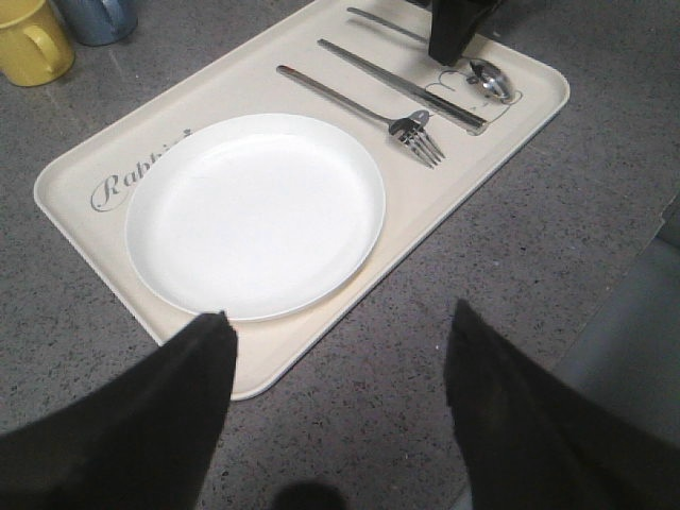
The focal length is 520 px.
In the frame, is the round white plate at (x=253, y=218) to the right or to the left of the tray at (x=86, y=186)? Right.
To reach the round white plate at (x=253, y=218), which way would the blue cup at (x=98, y=21) need to slide across the image, right or left? Right.
hey, in this photo is the round white plate at (x=253, y=218) on the left or right side of the yellow cup at (x=36, y=52)? Right.
Which vertical direction in the image is the blue cup at (x=98, y=21) from the tray at (x=86, y=186)? Answer up or down. Up.
So the gripper opens to 36 cm. Is the round white plate at (x=253, y=218) too wide for it? (yes/no) No.
The round white plate at (x=253, y=218) stays where it is. Does the blue cup at (x=98, y=21) need to move up or down in the image to get there? Down.
